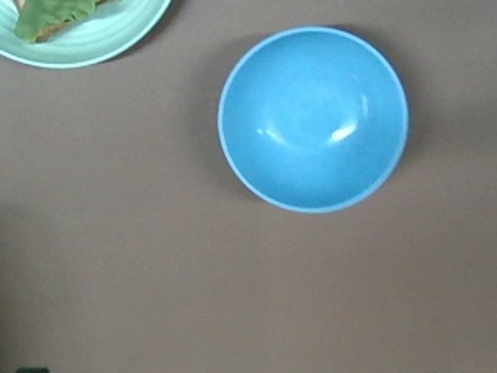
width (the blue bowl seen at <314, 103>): 13.7 centimeters
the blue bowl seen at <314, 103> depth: 49.3 centimeters
